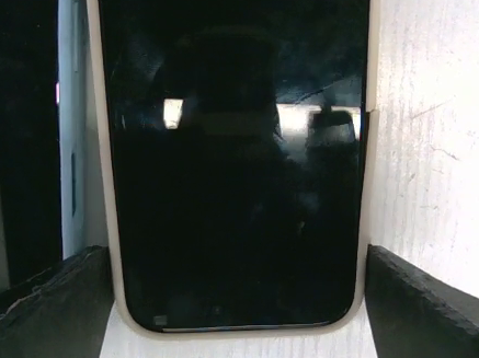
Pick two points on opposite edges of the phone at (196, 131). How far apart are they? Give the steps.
Actual size ≈ 7.0 cm
Opposite edges: (100, 131), (366, 131)
Size in the image = 366 − 100 = 266 px
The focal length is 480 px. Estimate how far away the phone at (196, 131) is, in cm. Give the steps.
Depth = focal length × actual size / size in the image = 480 × 7.0 / 266 = 12.6 cm
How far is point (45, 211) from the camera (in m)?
0.14
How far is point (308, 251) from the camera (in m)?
0.14
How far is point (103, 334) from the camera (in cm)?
14.4
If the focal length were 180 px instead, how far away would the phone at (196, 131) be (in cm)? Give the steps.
Depth = focal length × actual size / size in the image = 180 × 7.0 / 266 = 4.7 cm
